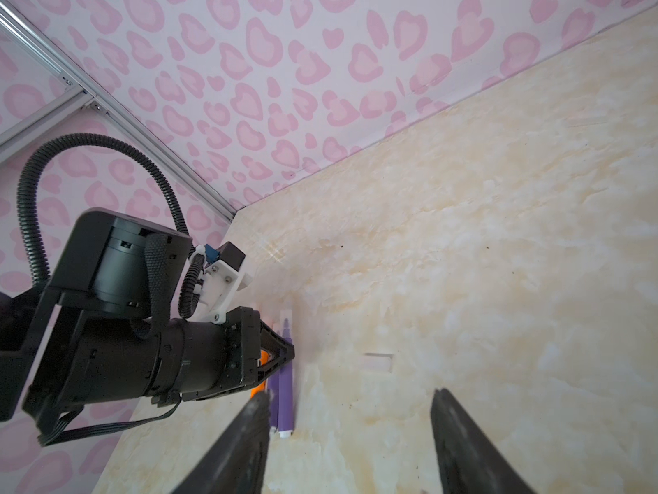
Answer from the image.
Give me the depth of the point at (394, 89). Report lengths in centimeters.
Estimated at 52.6 cm.
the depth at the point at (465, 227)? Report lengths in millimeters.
Somewhere near 323 mm.
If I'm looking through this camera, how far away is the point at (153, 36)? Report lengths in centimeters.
It's roughly 55.8 cm from the lens.
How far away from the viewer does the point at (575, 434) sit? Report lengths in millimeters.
176 mm, roughly.
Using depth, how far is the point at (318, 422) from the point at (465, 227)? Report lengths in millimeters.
About 266 mm, straight-line.
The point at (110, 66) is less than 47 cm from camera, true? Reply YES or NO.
NO.
